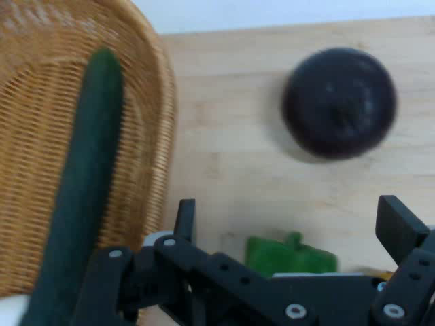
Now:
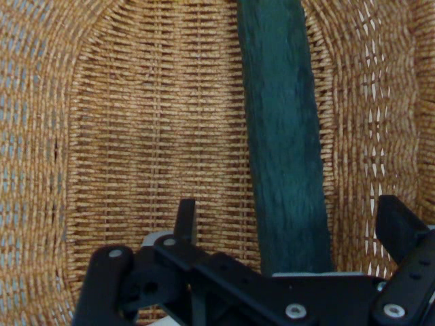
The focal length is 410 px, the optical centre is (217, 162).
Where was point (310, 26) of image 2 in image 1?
[133, 112]
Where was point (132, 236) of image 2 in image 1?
out of view
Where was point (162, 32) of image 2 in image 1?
[37, 99]
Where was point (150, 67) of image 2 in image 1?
[22, 122]
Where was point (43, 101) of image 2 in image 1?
out of view
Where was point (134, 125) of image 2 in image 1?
out of view
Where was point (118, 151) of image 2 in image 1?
out of view
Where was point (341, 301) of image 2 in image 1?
on the gripper
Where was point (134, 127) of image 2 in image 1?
out of view
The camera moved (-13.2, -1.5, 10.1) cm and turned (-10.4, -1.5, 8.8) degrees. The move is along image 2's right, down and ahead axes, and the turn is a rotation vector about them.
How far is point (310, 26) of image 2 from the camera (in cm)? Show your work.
Same point in image 1: (133, 112)
Lens distortion: small
With the camera's turn undone = (133, 112) rotated by (10.4, 1.5, -8.8) degrees = (129, 48)
Disparity in x = 129 - 310 = -181 px
Pixels from centre = 129 - 217 = -88 px
Depth = (focal length * move right - pixels from centre * move ahead) / disparity = (410 * (-13.2) - (-88) * 10.1) / (-181) = (-5412 - (-888.8)) / (-181) = -4523.2 / (-181) = 25.0 cm
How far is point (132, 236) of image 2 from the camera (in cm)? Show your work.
Same point in image 1: out of view, so can't triangulate
Depth ~ 26.1 cm
